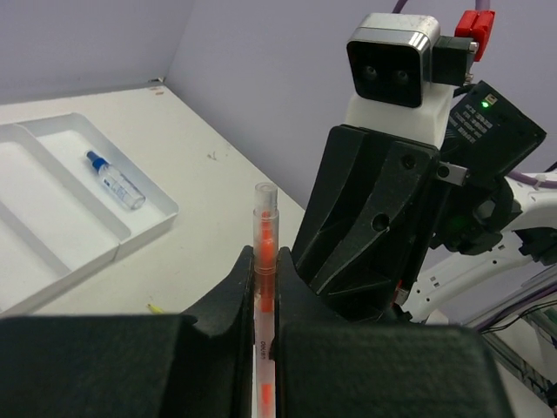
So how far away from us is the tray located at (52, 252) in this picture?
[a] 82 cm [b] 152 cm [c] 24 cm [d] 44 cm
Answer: d
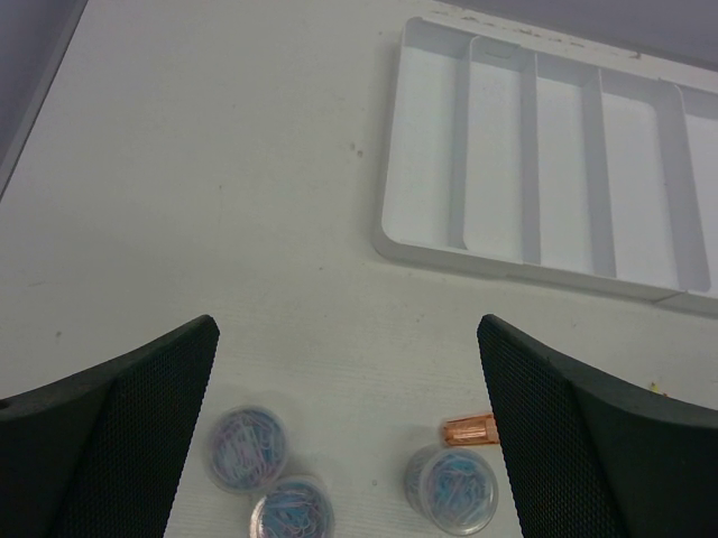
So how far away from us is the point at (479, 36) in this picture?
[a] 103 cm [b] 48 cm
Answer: b
